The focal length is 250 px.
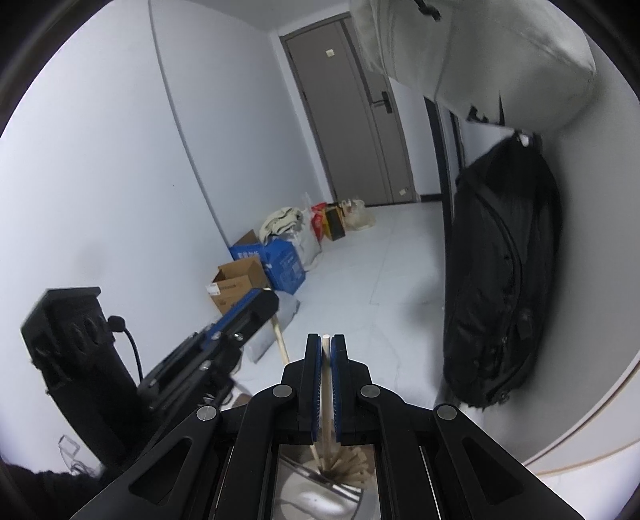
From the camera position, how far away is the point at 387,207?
2.20m

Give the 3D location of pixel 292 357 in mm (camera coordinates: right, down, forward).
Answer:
(-152, 350, 1030)

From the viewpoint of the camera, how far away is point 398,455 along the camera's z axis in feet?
0.17

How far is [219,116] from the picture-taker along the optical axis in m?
1.17

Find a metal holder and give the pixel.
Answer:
[320,500]

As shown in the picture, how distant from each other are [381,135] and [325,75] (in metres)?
0.79

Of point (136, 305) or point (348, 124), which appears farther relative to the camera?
point (348, 124)

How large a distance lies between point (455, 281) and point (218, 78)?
1744mm

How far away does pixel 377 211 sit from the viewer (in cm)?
217.9

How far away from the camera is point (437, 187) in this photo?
2.01m

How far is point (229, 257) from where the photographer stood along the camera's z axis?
1.31 meters

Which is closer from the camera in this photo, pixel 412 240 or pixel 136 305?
pixel 136 305

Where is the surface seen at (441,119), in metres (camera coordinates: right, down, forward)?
(0.340, -0.472, 0.570)

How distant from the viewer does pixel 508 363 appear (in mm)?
267

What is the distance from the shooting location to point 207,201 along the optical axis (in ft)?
3.82

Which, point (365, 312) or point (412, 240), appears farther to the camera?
point (412, 240)

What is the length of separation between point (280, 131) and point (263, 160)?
16.08 inches

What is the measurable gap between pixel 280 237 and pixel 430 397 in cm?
113.5
